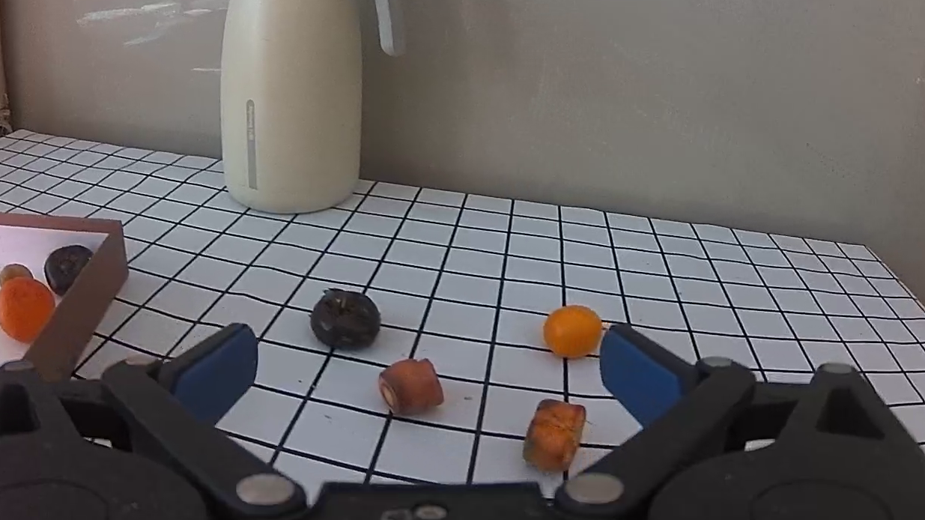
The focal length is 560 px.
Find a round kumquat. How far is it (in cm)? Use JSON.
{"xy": [571, 330], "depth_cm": 32.3}
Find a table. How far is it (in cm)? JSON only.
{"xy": [744, 288], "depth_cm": 41.7}
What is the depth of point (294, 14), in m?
0.432
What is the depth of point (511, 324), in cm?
36.8
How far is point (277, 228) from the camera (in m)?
0.470
